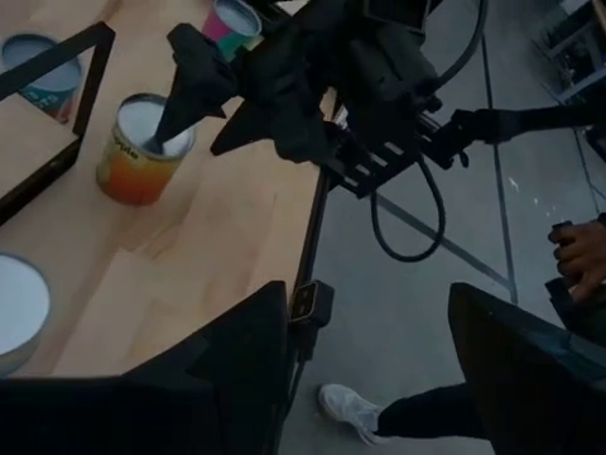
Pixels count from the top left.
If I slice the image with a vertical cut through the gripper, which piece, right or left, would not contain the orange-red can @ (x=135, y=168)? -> right
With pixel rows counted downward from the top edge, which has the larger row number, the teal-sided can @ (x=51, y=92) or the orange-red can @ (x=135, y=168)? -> the orange-red can
